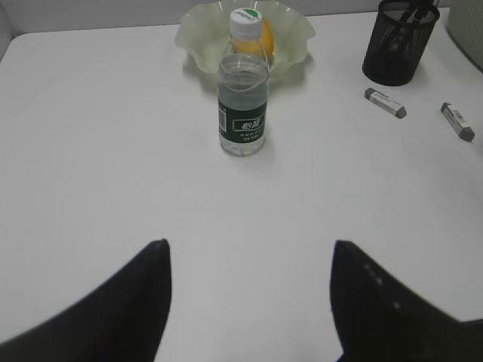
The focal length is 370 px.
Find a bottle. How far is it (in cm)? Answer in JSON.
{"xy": [244, 72], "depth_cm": 38.7}
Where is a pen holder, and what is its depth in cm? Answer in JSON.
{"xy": [404, 24], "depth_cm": 49.2}
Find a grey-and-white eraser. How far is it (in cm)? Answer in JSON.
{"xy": [374, 96], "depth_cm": 53.4}
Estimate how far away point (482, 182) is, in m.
0.45
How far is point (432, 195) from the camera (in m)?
0.43
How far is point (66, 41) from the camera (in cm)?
63.7
